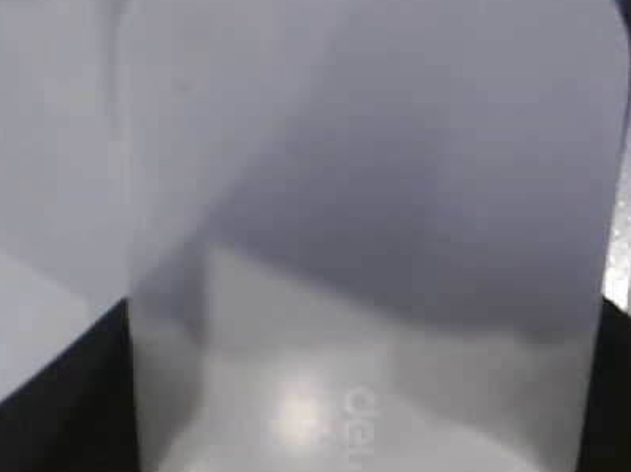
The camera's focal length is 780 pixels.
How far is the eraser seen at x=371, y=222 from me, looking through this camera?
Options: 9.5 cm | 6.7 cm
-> 9.5 cm
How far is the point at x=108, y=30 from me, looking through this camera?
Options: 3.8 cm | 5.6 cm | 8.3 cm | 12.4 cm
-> 12.4 cm
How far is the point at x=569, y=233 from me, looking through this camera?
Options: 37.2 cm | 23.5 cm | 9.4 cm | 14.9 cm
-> 9.4 cm
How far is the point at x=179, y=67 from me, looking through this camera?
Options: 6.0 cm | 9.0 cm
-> 9.0 cm
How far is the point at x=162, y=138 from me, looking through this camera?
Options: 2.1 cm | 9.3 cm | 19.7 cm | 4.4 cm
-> 9.3 cm
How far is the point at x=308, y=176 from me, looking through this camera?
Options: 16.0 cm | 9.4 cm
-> 9.4 cm
